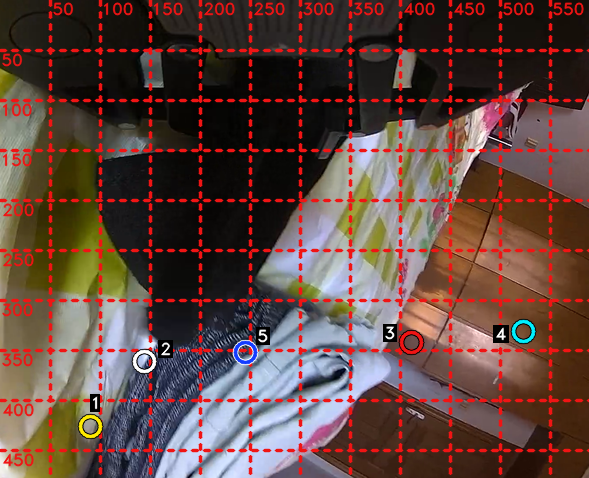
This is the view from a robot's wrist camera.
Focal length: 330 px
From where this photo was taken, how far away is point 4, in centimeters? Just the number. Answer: 181.5
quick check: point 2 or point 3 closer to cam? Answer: point 2
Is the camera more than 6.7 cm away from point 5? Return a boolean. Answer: True
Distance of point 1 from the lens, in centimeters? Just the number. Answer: 13.2
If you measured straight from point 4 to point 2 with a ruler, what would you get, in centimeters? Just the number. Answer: 244.1
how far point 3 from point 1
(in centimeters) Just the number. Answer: 229.3
